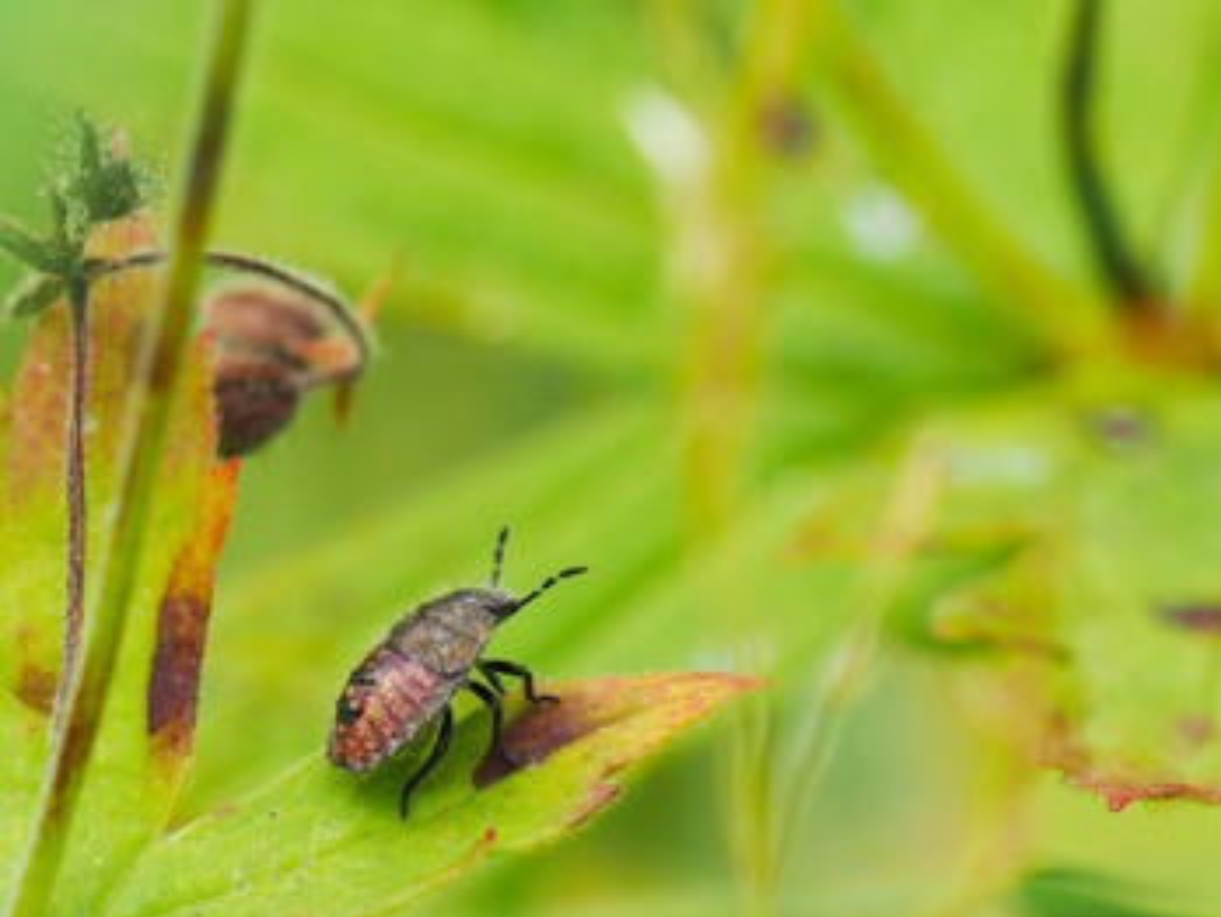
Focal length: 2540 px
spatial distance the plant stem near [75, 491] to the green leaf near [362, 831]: 1.4cm.
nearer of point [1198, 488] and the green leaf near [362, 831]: The green leaf near [362, 831].
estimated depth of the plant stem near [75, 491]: 7.8cm.
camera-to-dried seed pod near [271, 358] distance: 9.2cm.
